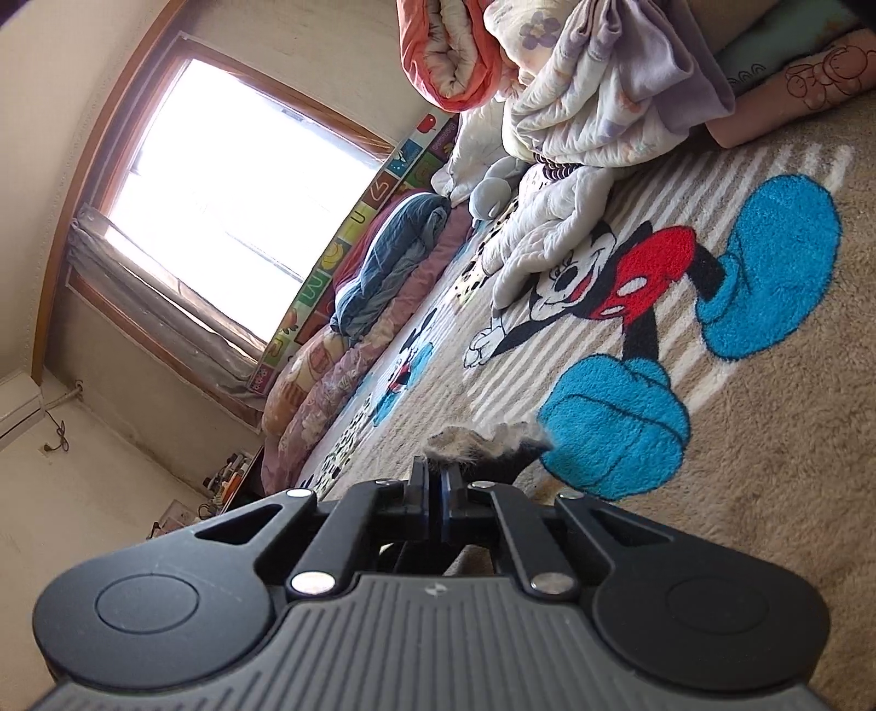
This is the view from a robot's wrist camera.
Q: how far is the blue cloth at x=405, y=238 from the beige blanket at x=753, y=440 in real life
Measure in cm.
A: 122.6 cm
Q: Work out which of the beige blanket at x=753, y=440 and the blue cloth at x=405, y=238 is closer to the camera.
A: The beige blanket
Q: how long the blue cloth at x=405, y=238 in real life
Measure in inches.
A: 21.6 in
